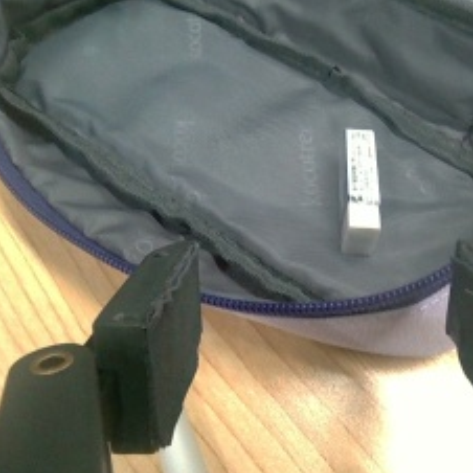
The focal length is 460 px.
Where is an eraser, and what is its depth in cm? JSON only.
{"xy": [361, 191], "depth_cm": 15.0}
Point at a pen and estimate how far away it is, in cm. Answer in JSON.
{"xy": [185, 469], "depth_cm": 13.4}
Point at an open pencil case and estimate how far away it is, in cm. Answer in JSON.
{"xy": [189, 111], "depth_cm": 18.7}
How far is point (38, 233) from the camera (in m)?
0.171
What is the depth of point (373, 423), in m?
0.143
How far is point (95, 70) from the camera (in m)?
0.194
